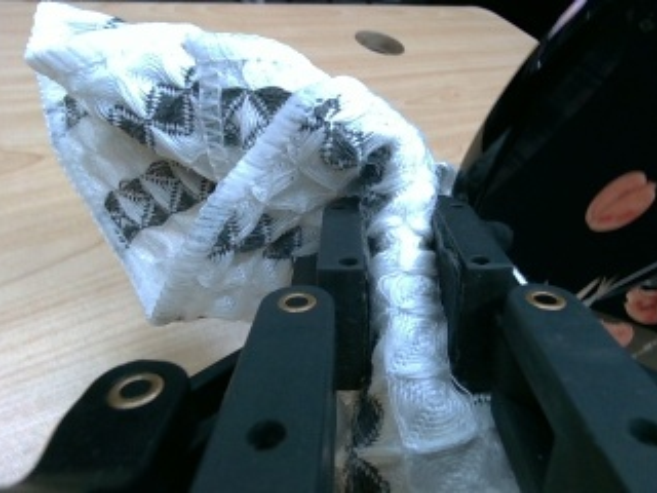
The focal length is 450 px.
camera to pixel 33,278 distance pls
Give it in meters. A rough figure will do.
Approximately 0.19 meters.

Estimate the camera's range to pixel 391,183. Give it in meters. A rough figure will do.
It's roughly 0.10 meters from the lens.

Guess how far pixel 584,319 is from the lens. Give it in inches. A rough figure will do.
3 inches.

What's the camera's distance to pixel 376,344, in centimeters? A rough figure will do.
Estimated at 9 centimeters.

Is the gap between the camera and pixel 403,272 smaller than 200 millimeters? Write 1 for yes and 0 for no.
1

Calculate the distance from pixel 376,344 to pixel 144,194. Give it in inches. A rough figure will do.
~3 inches

